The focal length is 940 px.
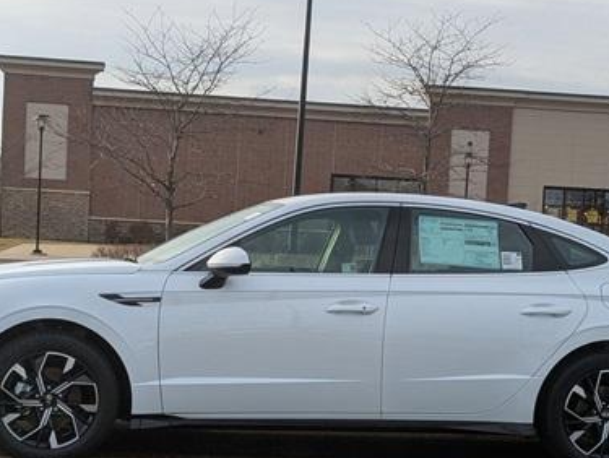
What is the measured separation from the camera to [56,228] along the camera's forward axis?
44.1 meters

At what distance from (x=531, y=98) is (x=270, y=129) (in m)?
12.3

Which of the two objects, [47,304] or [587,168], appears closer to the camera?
[47,304]

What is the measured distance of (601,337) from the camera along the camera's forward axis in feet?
18.1

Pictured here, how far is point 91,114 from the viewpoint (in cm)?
4353

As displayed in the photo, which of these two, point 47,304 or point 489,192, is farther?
point 489,192

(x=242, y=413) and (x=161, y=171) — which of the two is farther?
(x=161, y=171)

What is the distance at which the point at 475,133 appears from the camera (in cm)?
4399

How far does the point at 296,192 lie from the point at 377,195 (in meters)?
13.3

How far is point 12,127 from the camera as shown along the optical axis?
143ft

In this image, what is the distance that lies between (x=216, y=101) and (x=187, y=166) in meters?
3.30

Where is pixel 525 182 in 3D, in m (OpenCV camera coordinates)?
(10.40, -2.17, 44.47)

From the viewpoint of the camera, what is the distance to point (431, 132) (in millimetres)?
30855

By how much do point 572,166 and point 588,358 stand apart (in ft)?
134

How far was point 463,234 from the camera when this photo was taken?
569 centimetres

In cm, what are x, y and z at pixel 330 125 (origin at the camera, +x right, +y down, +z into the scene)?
(123, -485, 4483)

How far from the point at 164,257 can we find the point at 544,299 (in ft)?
7.40

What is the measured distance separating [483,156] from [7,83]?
22095 millimetres

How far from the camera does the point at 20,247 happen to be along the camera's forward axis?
124ft

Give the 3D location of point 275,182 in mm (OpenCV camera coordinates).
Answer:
(-1385, -2180, 44831)

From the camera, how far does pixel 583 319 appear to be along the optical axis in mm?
5517
